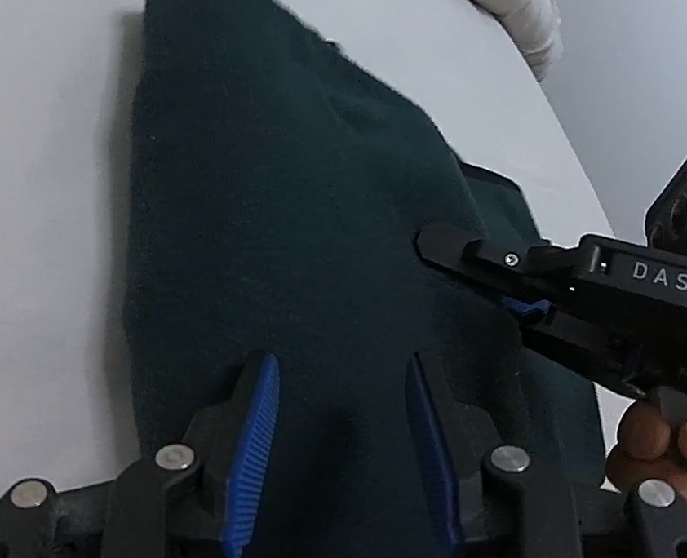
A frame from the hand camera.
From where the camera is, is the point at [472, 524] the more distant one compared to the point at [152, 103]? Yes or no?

no

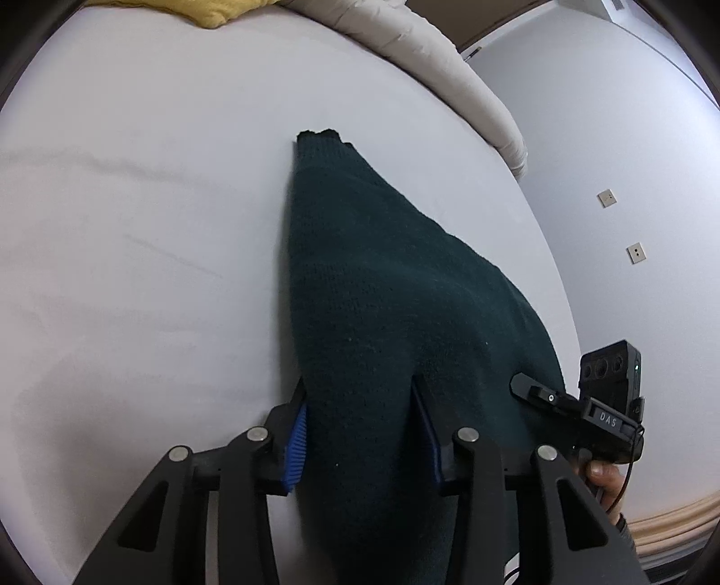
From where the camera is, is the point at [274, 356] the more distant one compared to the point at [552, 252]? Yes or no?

no

